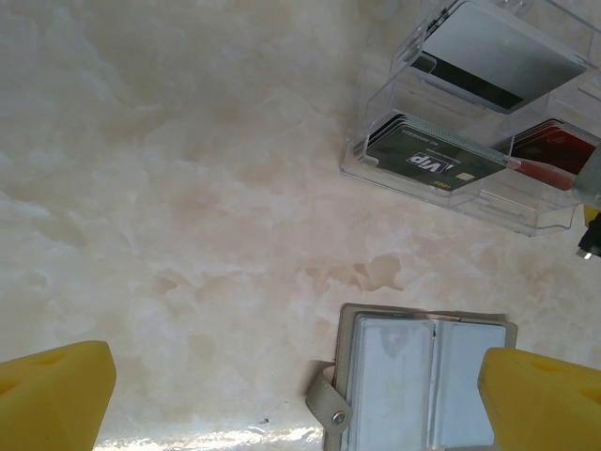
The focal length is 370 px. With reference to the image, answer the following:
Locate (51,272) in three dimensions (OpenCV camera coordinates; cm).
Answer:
(-13.6, 2.5, 20.4)

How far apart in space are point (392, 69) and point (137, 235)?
0.726 ft

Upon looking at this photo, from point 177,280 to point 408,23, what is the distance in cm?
26.4

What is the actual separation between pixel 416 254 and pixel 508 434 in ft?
0.684

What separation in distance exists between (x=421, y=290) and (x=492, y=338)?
74mm

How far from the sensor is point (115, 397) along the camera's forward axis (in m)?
0.211

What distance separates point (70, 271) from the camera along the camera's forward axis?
8.15 inches

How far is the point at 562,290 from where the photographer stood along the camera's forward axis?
1.099ft

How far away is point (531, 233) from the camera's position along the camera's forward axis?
326 millimetres

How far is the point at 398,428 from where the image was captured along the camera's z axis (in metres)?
0.262

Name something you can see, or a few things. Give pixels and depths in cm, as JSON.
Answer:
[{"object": "dark card", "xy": [432, 155], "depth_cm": 24.8}]

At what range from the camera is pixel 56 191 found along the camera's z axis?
0.207 meters

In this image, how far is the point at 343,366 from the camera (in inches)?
10.00

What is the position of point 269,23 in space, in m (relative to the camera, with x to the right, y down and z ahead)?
(-0.017, -0.142, 0.254)

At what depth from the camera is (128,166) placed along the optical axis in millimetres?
220

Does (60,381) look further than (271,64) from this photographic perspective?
No

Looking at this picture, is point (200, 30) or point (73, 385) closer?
point (73, 385)

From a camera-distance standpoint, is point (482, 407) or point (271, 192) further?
point (482, 407)
